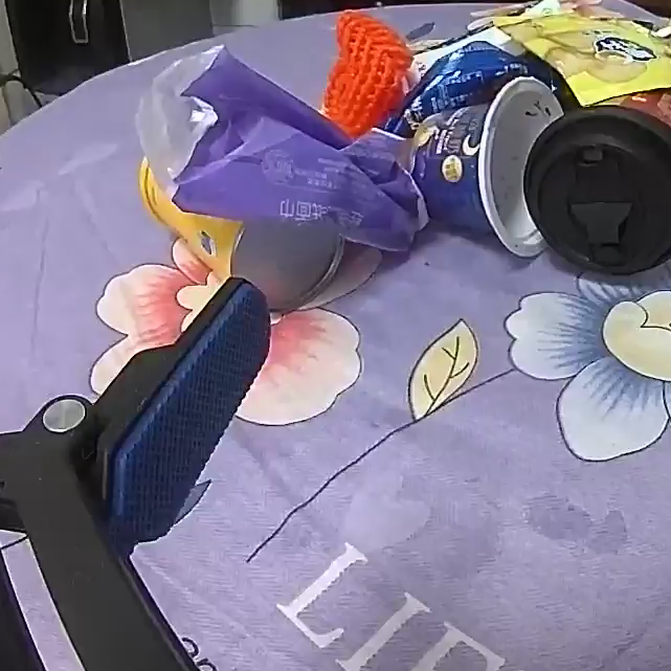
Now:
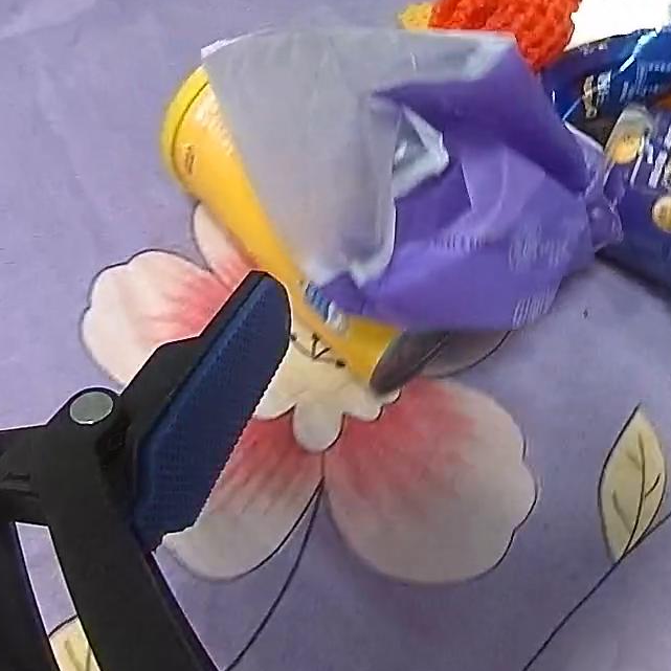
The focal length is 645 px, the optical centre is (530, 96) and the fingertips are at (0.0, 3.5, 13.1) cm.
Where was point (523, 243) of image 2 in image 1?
[276, 164]
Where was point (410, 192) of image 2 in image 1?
[201, 138]
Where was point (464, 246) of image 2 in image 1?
[228, 162]
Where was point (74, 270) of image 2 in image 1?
[97, 282]
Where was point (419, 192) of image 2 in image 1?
[207, 138]
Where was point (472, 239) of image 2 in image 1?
[234, 158]
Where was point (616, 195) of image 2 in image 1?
[419, 168]
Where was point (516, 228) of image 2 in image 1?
[266, 154]
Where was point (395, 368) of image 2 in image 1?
[283, 303]
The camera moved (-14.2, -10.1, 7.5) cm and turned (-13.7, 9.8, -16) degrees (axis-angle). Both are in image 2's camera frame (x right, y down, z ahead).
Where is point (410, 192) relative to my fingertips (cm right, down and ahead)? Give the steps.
Match in image 1: (201, 138)
Lens distortion: too large to triangulate
Depth by eye ≈ 13.5 cm
Right of the camera = (x − centre x) × depth / focal length = (410 − 530) × 13.5 / 645 = -2.5 cm
Down from the camera = (y − centre y) × depth / focal length = (192 − 96) × 13.5 / 645 = 2.0 cm
Offset = (right, down, depth) − fingertips = (-2.5, 2.0, 13.5) − (0.0, 3.5, 13.1) = (-2.5, -1.5, 0.4) cm
Would the fingertips close on that exact spot? maybe
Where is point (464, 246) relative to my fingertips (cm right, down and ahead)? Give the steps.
Match in image 1: (228, 162)
Lens distortion: too large to triangulate
Depth by eye ≈ 13.9 cm
Right of the camera = (x − centre x) × depth / focal length = (464 − 530) × 13.9 / 645 = -1.4 cm
Down from the camera = (y − centre y) × depth / focal length = (246 − 96) × 13.9 / 645 = 3.2 cm
Offset = (right, down, depth) − fingertips = (-1.4, 3.2, 13.9) − (0.0, 3.5, 13.1) = (-1.4, -0.3, 0.8) cm
Would the fingertips close on that exact spot? maybe
